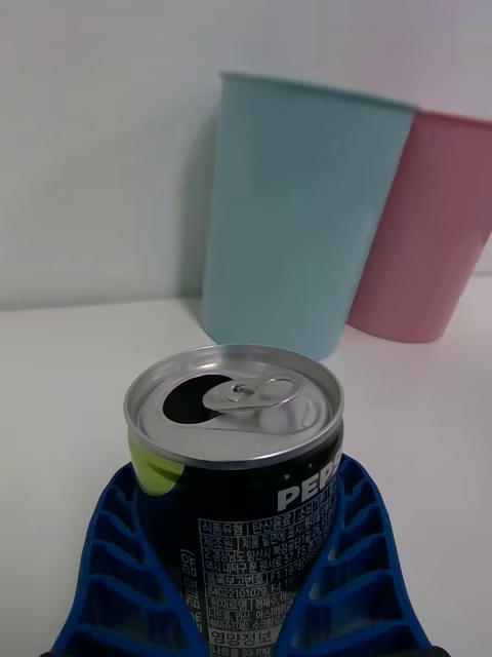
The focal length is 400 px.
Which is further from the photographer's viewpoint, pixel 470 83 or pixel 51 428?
pixel 470 83

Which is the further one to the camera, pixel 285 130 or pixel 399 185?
pixel 399 185

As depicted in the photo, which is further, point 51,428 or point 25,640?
point 51,428

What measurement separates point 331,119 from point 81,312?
294 millimetres

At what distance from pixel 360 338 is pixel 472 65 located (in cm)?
35.6

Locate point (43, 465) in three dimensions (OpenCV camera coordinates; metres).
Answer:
(-0.123, 0.083, 0.246)

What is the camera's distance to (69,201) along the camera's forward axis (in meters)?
0.368

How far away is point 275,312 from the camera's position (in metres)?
0.355

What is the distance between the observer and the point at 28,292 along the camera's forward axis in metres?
0.393

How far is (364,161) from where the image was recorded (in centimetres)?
29.4

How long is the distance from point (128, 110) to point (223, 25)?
112 millimetres

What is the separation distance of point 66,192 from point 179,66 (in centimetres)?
15.0

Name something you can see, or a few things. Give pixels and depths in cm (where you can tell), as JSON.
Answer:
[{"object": "pink bin", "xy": [424, 226], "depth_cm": 38.7}, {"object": "aluminum can", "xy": [241, 484]}, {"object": "light blue bin", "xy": [298, 209], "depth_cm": 30.9}]

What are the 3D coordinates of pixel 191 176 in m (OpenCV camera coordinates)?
(-0.053, -0.154, 0.401)

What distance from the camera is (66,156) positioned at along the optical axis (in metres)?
0.349

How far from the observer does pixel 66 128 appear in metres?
0.339

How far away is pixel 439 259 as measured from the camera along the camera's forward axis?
40.2 cm

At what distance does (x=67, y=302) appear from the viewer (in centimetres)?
41.5
